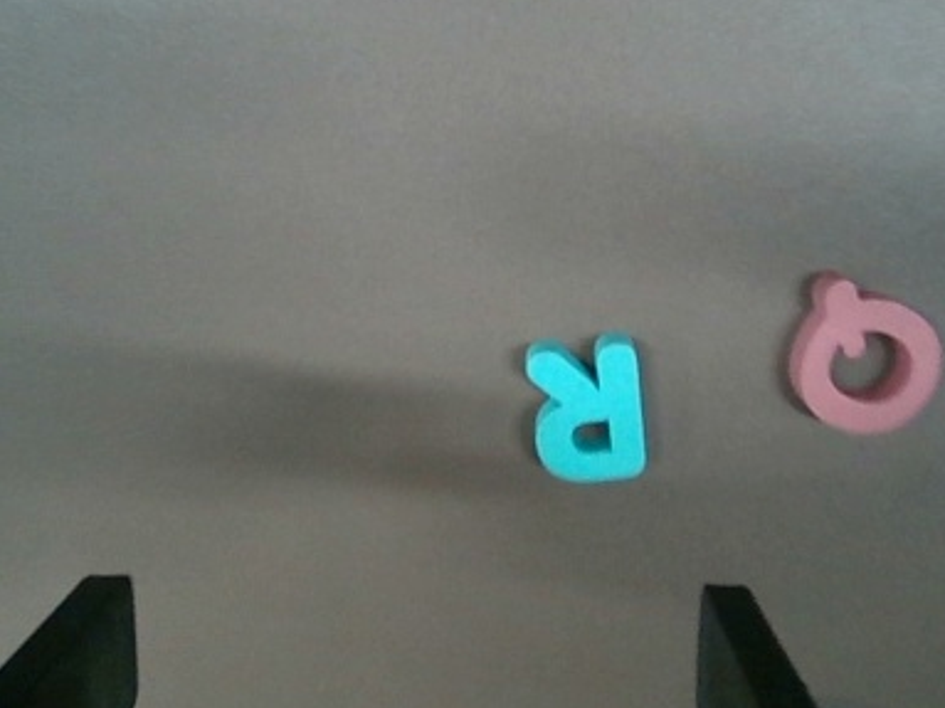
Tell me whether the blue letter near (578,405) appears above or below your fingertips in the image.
In the image, the blue letter near (578,405) is above the fingertips.
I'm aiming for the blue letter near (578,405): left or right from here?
Should be right.
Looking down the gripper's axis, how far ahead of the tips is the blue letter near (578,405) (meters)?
Looks like 0.058 m.
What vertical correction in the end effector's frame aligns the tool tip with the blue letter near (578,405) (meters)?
Shift 0.026 m up.
